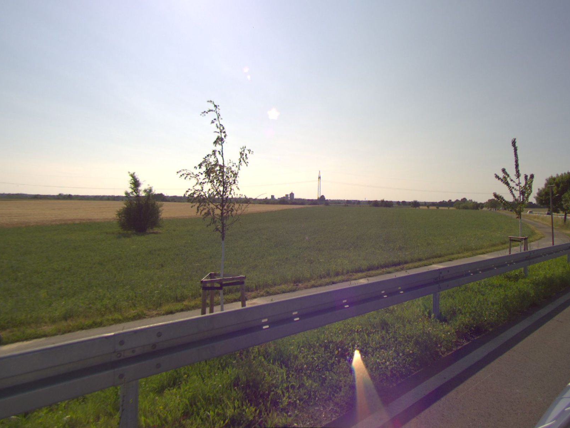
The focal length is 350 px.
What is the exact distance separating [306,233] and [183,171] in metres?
33.7

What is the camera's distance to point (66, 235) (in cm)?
3518

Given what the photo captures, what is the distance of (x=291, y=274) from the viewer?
17735 mm

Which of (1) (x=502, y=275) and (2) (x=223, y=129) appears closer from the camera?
(2) (x=223, y=129)

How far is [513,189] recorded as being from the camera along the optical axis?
14985 mm

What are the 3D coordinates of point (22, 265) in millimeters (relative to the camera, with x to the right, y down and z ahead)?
(-13700, 2564, 18957)

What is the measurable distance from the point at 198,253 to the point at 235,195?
61.5 feet

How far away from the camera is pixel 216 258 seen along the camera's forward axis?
2242cm

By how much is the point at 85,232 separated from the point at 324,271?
31389 mm

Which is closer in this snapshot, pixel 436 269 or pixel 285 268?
pixel 285 268

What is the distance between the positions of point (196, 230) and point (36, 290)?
2807cm

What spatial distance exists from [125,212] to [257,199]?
3638 centimetres

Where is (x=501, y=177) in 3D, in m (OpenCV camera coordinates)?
(9.66, -1.59, 15.48)

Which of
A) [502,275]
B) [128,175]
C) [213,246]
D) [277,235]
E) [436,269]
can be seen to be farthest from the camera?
[128,175]

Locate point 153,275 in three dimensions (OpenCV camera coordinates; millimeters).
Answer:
(-6129, 2786, 16784)

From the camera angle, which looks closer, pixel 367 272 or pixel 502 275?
pixel 502 275

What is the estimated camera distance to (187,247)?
2731 cm

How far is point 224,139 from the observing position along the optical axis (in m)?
6.23

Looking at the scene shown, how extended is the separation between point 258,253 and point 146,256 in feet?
24.4

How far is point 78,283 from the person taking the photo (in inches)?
601

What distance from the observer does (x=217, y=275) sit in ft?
56.7

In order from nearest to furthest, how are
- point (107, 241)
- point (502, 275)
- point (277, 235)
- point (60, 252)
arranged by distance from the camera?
point (502, 275) < point (60, 252) < point (107, 241) < point (277, 235)

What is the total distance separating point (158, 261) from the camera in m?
21.0
